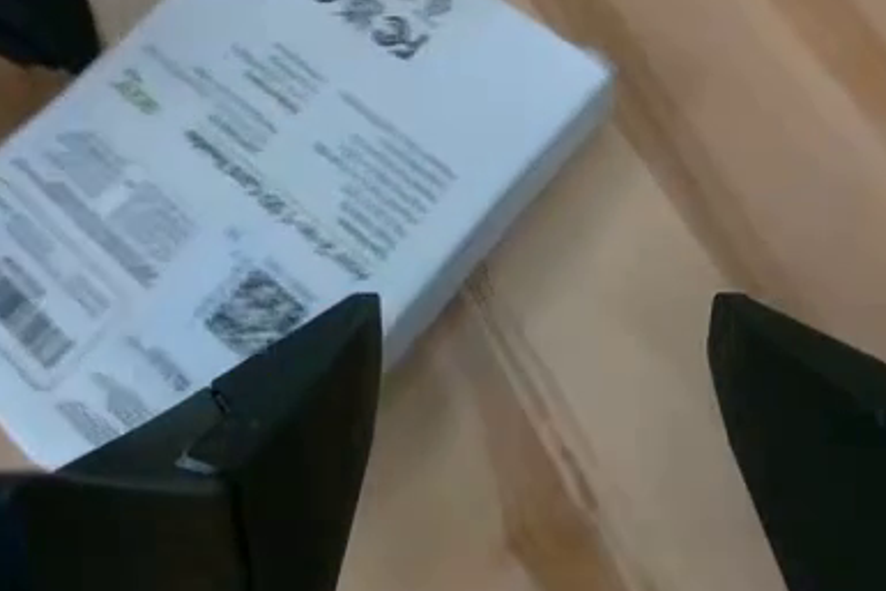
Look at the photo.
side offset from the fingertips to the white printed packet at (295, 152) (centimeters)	left 4
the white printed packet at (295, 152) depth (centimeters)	13
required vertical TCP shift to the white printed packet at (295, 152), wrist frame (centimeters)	up 2
